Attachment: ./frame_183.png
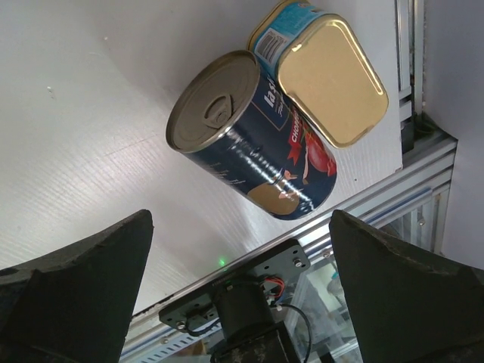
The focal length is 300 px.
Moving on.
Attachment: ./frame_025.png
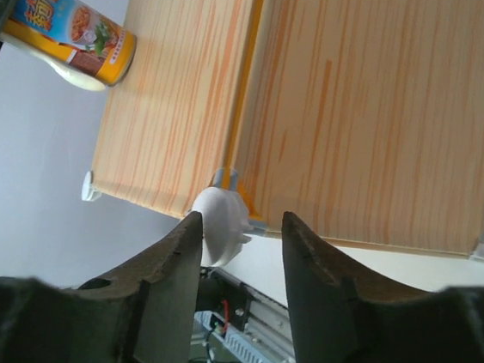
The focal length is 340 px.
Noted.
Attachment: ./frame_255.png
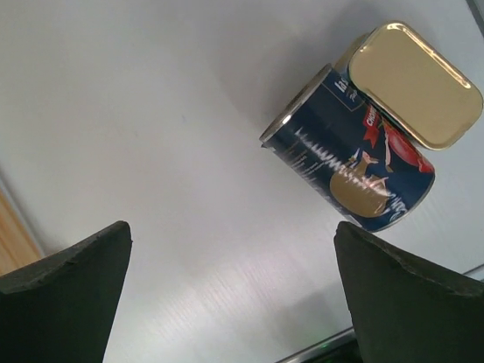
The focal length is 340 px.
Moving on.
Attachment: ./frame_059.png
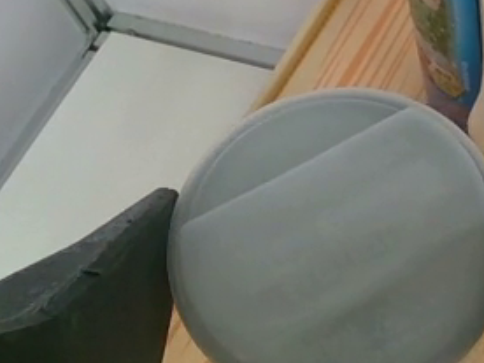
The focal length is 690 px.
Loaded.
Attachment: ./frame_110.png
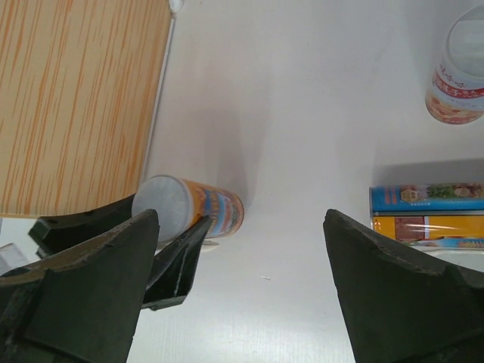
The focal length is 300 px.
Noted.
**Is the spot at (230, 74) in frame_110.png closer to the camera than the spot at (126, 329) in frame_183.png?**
no

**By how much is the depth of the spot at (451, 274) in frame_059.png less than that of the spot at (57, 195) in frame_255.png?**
20 cm

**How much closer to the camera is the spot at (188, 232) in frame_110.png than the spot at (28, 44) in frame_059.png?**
51 cm

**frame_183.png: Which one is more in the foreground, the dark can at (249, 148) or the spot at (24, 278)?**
the spot at (24, 278)

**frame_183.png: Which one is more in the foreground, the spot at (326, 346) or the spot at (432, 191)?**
the spot at (432, 191)

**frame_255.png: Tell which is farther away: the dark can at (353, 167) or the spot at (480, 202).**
the spot at (480, 202)

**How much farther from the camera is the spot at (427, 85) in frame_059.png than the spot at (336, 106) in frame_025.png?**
8 cm

